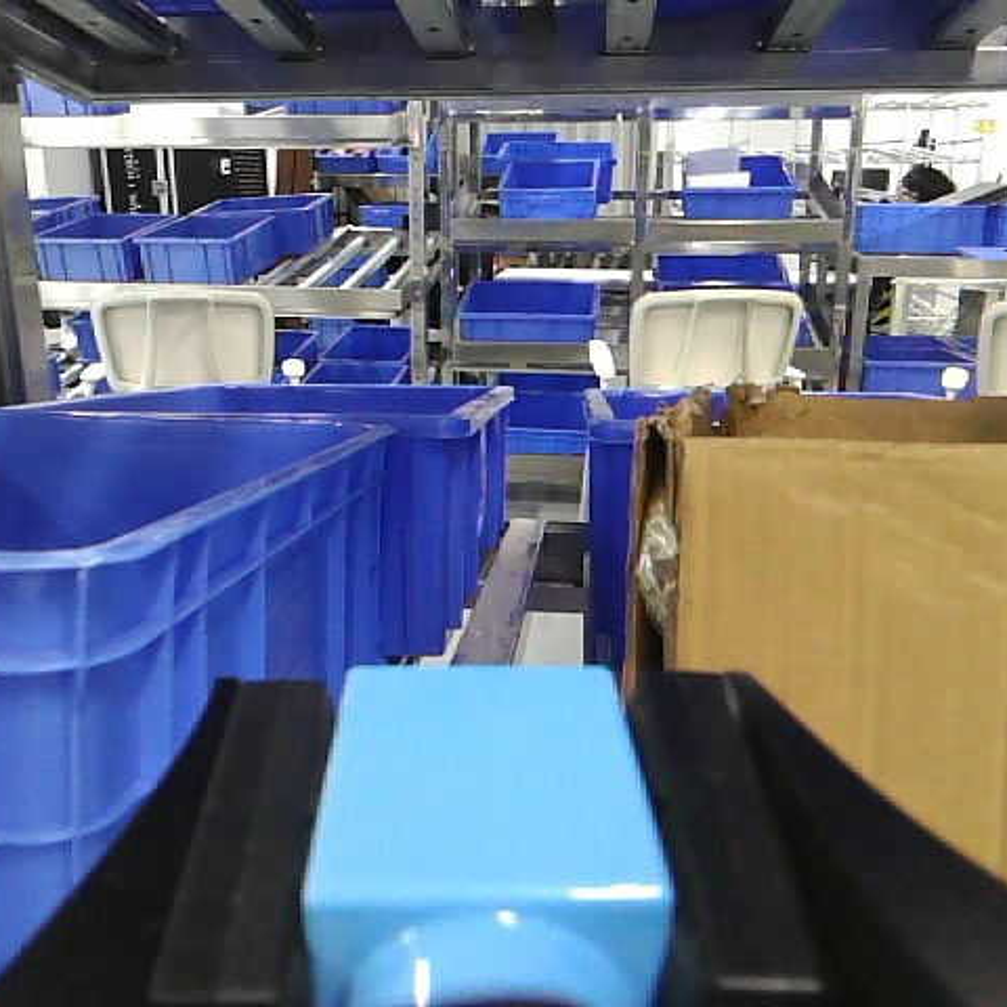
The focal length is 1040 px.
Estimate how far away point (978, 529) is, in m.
0.337
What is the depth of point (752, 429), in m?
0.602
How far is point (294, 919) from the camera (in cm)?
7.7
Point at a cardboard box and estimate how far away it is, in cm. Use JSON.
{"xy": [922, 567], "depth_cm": 34.2}
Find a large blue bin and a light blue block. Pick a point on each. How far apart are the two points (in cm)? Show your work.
Large blue bin: at (445, 456), depth: about 68.1 cm
Light blue block: at (487, 865), depth: about 8.2 cm
Gap in the image plane: about 4.7 cm
Depth gap = 68.1 - 8.2 = 59.9 cm
Total distance = sqrt(gap in the image plane^2 + depth gap^2) = sqrt(4.7^2 + 59.9^2) = 60.1 cm
